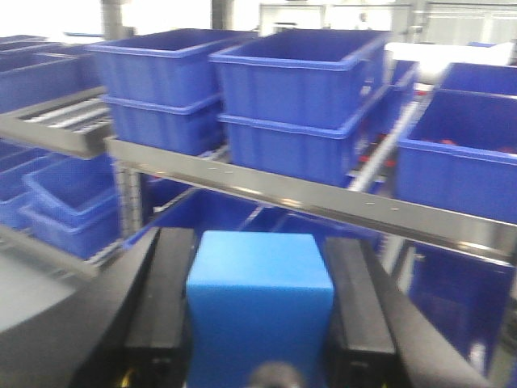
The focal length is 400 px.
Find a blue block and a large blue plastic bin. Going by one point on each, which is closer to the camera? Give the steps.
Blue block: at (261, 291), depth: about 8.9 cm
Large blue plastic bin: at (467, 175), depth: about 86.6 cm
Compare the depths: 8.9 < 86.6
Closer: blue block
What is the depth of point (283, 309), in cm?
9.0
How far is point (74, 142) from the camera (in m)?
1.41
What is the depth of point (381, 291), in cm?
9.0
